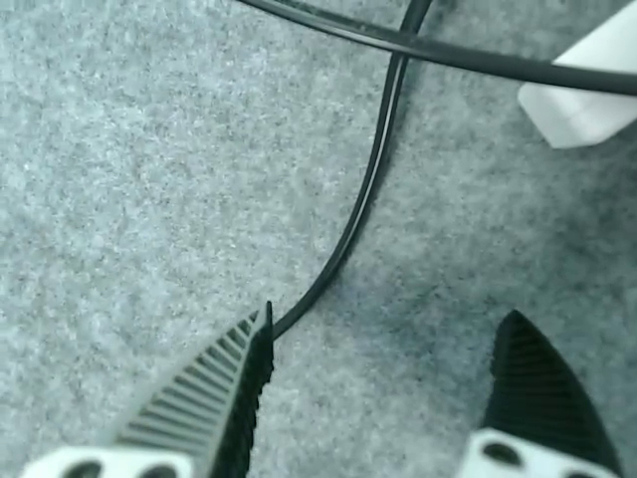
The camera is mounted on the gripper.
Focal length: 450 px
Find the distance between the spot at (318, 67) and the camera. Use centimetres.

15.7

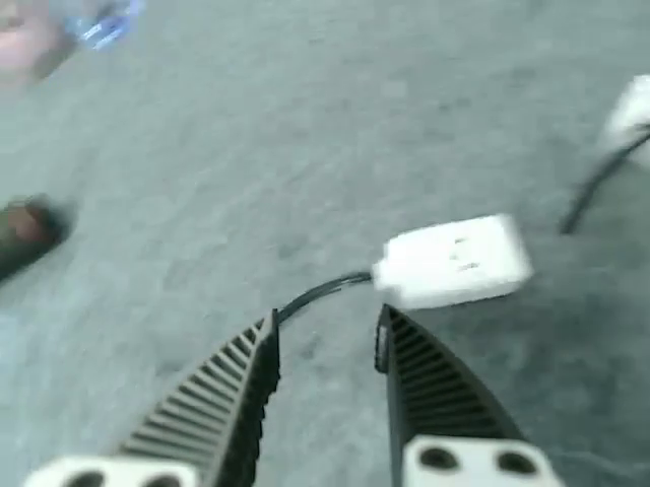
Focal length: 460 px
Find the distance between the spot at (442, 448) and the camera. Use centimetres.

7.6

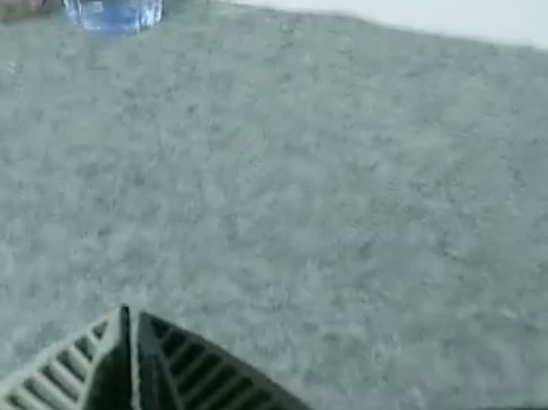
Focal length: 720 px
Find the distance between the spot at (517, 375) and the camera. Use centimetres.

28.9

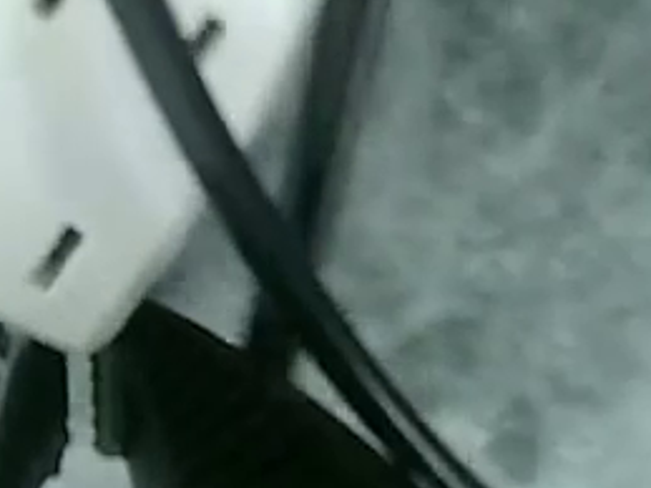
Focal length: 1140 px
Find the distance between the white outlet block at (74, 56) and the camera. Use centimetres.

8.6

